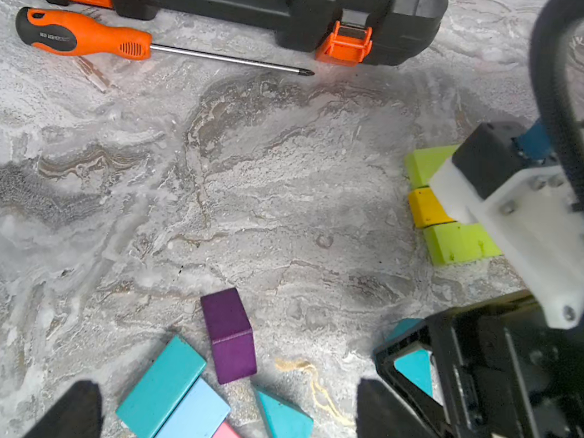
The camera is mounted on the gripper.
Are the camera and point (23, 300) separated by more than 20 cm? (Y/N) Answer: Y
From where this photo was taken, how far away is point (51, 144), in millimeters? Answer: 277 mm
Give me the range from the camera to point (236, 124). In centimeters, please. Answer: 32.1 cm
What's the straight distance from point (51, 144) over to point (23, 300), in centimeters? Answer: 11.7 cm
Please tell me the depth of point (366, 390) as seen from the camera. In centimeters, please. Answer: 10.2 cm
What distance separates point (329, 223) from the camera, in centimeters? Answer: 32.1 cm
